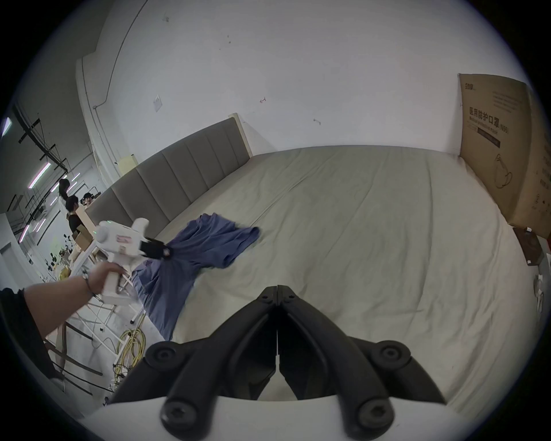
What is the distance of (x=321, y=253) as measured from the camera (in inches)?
14.00

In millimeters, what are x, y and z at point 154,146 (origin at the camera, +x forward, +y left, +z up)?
(1923, 1903, 1170)

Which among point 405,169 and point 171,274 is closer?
point 171,274

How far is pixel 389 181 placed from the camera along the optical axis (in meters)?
0.473

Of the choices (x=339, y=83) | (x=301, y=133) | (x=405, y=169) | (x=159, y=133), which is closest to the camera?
(x=405, y=169)

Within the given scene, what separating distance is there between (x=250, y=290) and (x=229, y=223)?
26.1 centimetres

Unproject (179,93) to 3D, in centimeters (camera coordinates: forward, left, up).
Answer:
(109.5, 95.1, 126.2)

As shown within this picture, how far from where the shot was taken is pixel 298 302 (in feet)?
0.278

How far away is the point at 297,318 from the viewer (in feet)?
0.234

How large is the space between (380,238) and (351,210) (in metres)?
0.125

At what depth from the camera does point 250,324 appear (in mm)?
67

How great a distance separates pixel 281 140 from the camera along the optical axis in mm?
1075

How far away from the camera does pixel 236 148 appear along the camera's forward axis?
43.10 inches

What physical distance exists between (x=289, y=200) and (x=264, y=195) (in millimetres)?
130

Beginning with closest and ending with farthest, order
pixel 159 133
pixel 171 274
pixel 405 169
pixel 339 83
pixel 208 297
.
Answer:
pixel 208 297 → pixel 171 274 → pixel 405 169 → pixel 339 83 → pixel 159 133

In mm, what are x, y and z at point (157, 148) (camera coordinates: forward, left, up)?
(1925, 1812, 1107)

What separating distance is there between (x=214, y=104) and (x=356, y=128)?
111.5cm

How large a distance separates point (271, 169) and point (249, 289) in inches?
26.63

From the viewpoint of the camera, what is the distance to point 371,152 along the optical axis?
70.1cm

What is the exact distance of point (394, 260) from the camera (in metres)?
0.275

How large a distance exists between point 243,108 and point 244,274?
3.824 feet

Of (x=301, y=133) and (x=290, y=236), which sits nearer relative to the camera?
(x=290, y=236)

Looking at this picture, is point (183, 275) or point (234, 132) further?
point (234, 132)
